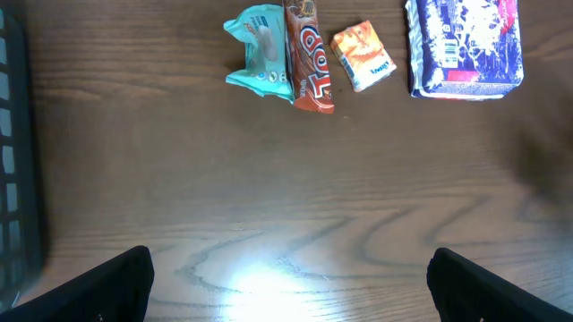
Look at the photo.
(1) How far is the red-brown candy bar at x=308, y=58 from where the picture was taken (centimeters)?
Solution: Roughly 33.7cm from the viewpoint.
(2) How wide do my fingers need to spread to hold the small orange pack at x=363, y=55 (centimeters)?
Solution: Somewhere near 5.5cm.
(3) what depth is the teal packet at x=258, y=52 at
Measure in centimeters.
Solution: Approximately 32.8cm.
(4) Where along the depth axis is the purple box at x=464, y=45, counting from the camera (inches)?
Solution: Close to 13.1in.
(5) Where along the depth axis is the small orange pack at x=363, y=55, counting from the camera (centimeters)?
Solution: Maybe 34.6cm.
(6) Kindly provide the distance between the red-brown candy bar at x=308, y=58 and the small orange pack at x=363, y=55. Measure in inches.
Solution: About 2.7in.
